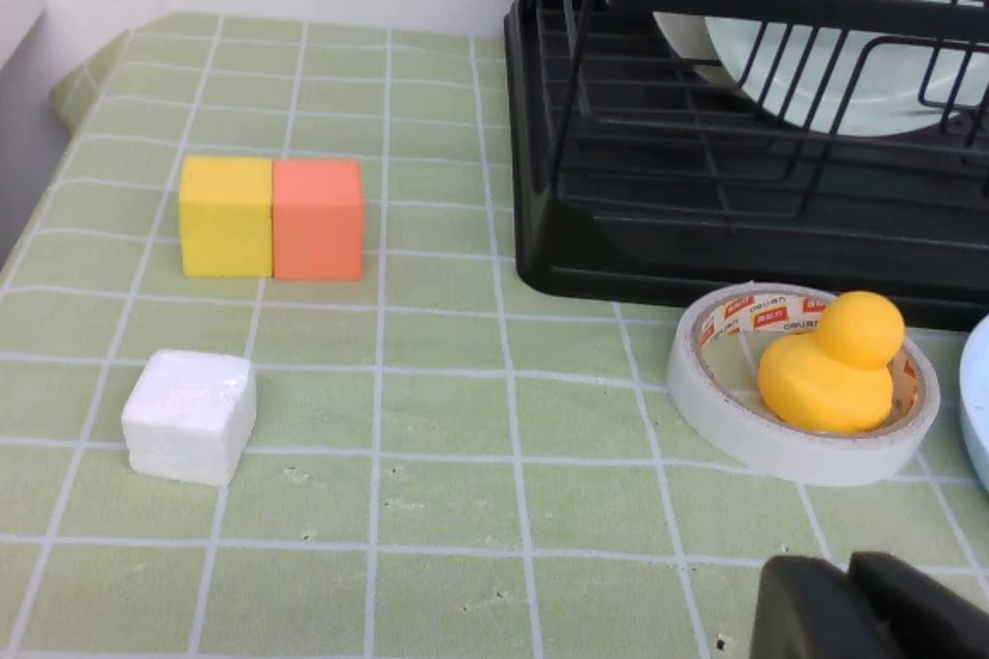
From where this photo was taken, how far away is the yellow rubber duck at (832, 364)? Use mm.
364 mm
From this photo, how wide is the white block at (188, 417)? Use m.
0.042 m
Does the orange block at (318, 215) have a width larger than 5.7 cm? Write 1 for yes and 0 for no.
0
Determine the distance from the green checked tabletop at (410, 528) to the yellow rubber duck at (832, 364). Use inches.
6.3 in
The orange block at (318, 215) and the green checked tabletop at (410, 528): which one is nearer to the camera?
the green checked tabletop
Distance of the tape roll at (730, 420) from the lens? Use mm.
355 mm
